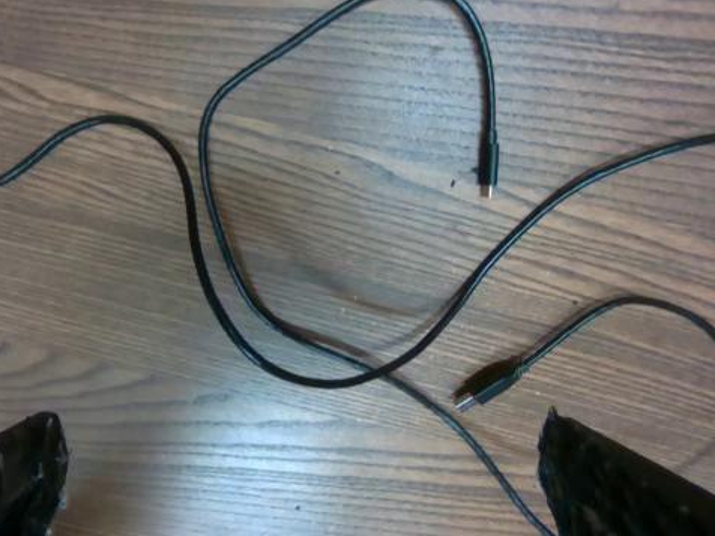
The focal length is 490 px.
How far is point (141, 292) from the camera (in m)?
0.293
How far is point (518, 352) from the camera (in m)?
0.295
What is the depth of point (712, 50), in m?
0.254
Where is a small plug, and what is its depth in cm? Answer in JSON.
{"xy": [491, 380], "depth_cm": 29.3}
